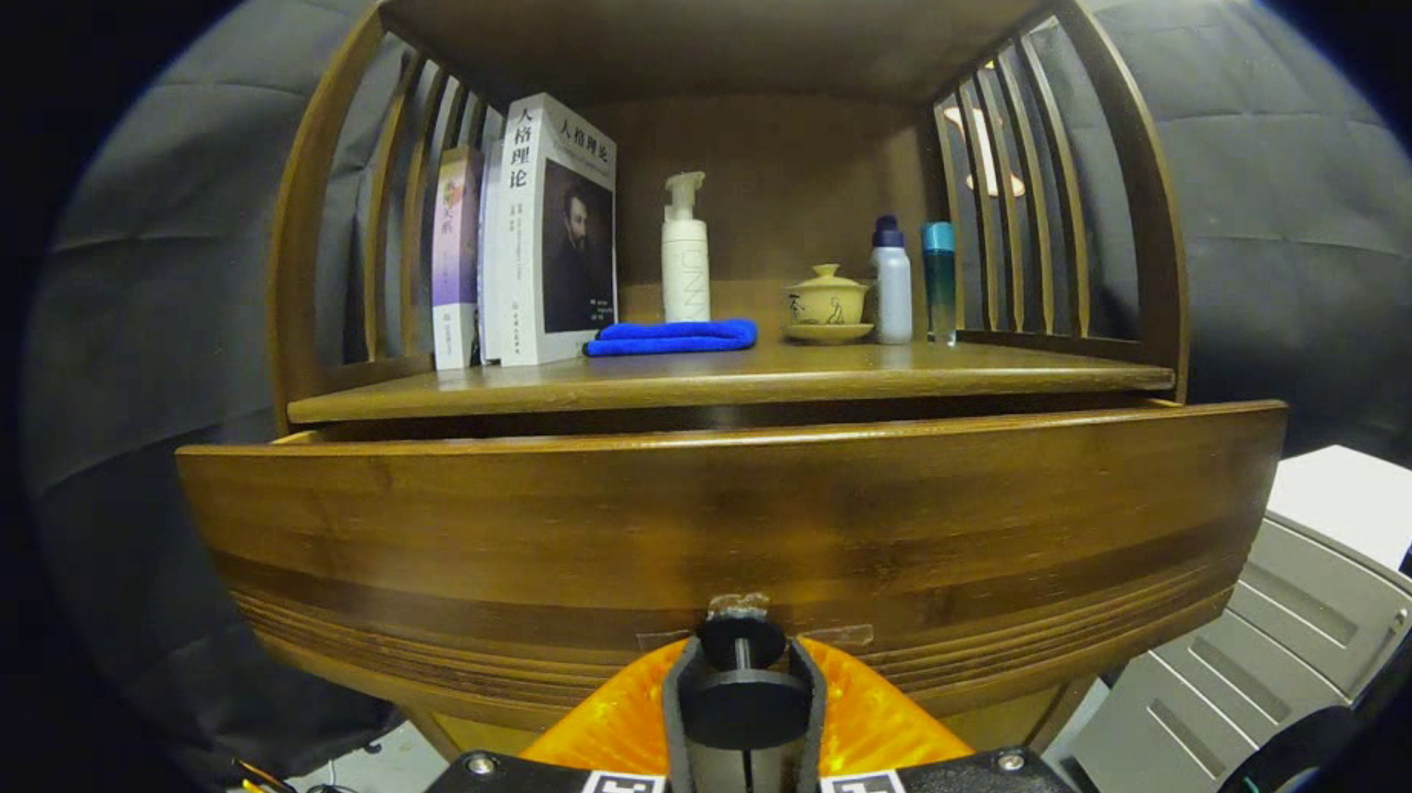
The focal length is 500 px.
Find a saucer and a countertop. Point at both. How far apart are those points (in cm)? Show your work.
Saucer: at (829, 335), depth ≈ 43.5 cm
Countertop: at (731, 382), depth ≈ 21.7 cm
Gap in the image plane ≈ 11.2 cm
Depth gap = 43.5 - 21.7 = 21.8 cm
Straight-line distance = sqrt(gap in the image plane^2 + depth gap^2) = sqrt(11.2^2 + 21.8^2) = 24.5 cm
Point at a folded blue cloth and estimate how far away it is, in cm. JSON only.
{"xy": [671, 338], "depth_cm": 40.3}
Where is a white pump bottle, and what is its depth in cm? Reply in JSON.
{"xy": [685, 250], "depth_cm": 42.6}
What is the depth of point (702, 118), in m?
0.486
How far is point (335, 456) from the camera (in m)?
0.131
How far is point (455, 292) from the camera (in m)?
0.364
